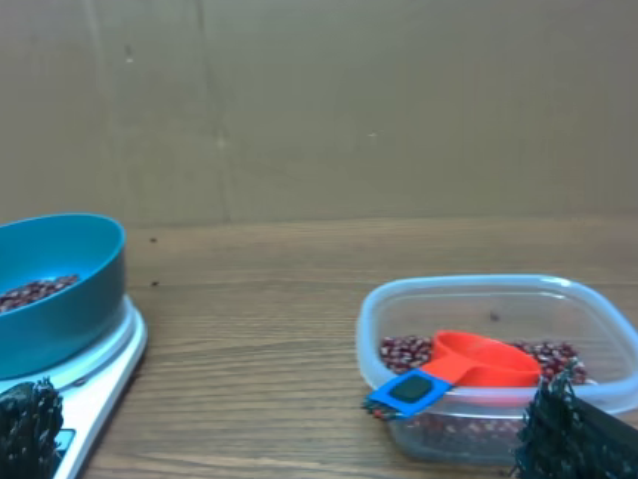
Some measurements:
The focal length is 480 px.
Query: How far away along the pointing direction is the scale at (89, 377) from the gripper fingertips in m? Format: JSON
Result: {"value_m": 0.202}
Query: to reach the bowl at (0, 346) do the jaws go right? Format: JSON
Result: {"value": false}
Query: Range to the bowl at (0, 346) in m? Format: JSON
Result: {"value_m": 0.305}
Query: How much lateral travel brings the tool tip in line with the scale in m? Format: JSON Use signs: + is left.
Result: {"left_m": 0.154}
